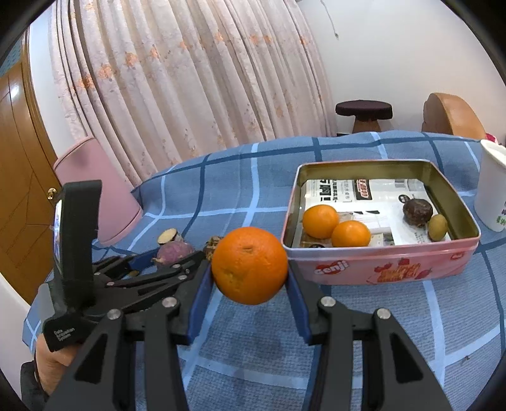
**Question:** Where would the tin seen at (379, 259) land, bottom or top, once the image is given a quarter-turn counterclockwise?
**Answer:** top

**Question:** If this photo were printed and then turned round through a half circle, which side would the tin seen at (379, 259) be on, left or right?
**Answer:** left

